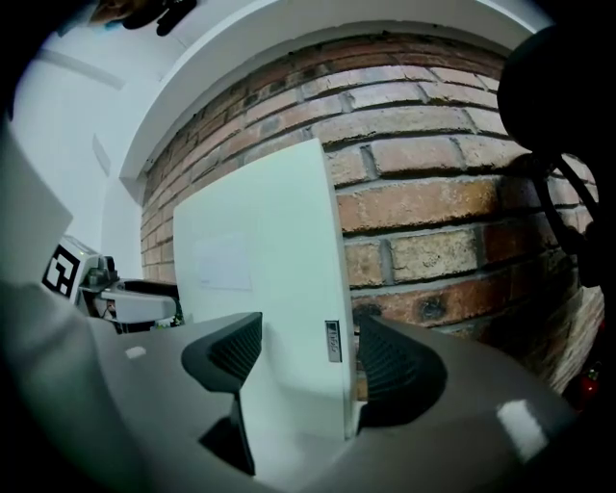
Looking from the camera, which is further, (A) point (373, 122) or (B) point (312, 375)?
(A) point (373, 122)

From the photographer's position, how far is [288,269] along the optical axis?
0.098m

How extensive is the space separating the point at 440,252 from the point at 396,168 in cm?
10.4

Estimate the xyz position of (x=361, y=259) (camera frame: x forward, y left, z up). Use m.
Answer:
(0.152, -0.054, -0.017)

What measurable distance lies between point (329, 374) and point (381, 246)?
0.128m

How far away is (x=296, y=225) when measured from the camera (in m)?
0.098

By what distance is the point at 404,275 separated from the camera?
0.137m

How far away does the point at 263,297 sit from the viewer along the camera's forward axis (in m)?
0.103

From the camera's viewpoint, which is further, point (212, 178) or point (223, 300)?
point (212, 178)

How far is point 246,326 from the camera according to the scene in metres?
0.072

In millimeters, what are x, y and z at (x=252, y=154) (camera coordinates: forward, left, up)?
(207, 96, 147)

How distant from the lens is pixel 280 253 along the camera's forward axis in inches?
3.94

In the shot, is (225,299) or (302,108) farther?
(302,108)

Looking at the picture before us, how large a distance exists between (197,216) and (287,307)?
12.9 cm

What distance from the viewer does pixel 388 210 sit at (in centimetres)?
14.4

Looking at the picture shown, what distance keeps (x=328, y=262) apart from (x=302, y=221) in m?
0.032

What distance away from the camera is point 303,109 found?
0.590 feet

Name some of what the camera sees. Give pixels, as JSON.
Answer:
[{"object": "small label", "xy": [333, 342]}]
